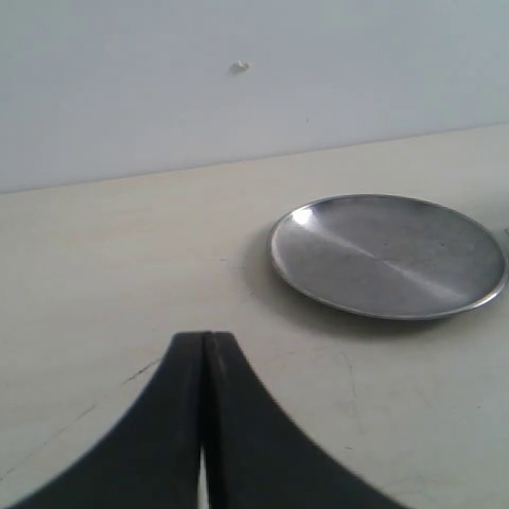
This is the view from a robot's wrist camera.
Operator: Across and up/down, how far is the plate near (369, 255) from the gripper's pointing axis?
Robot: The gripper should go 15.2 cm right and 11.7 cm down.
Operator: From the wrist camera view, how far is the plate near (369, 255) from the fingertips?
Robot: Distance from the fingertips to the plate near (369, 255): 39.1 cm.
